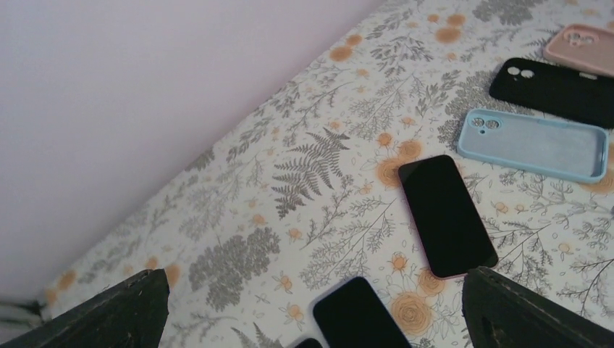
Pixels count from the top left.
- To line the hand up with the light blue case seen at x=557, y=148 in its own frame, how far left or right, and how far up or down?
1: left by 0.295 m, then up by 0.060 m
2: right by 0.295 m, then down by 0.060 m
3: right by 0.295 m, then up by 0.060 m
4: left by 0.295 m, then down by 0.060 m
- 2
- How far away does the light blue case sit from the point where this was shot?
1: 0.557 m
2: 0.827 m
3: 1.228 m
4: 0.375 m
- 4
